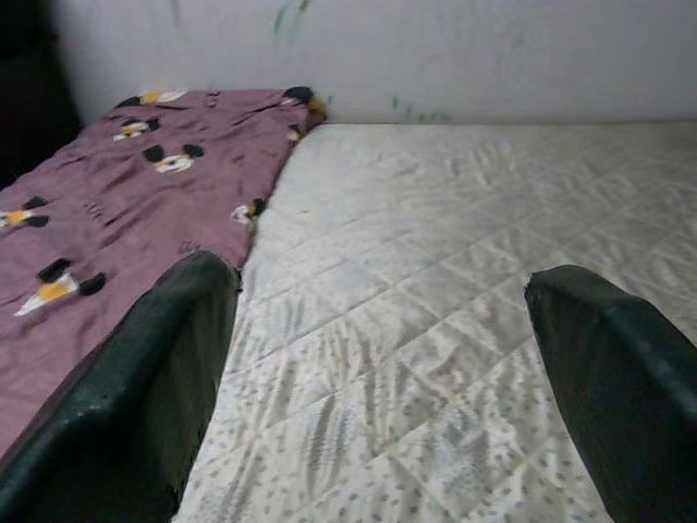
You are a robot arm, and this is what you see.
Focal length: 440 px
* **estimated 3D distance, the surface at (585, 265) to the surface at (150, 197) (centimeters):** 79
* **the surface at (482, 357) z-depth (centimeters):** 54
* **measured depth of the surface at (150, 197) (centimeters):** 88
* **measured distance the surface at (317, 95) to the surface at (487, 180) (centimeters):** 55
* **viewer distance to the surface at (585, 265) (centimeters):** 69
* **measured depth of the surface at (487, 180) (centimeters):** 93
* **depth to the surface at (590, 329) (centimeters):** 8
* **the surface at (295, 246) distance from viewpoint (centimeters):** 76
